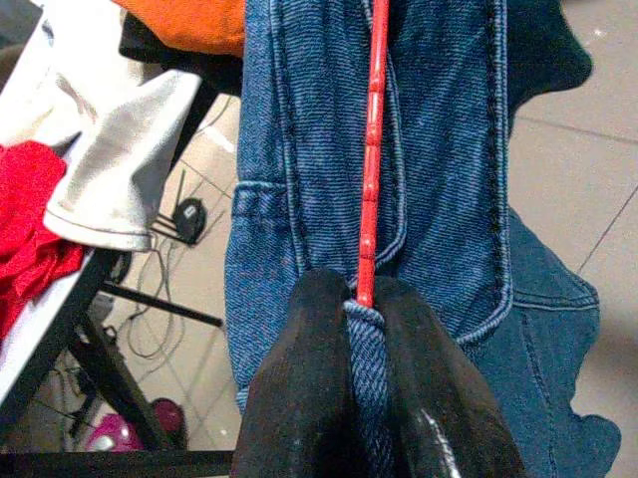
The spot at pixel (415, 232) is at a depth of 11.3 centimeters.
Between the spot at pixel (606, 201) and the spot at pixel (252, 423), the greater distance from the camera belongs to the spot at pixel (606, 201).
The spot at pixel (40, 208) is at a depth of 35.5 centimeters.
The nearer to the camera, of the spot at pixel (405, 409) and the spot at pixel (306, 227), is the spot at pixel (405, 409).
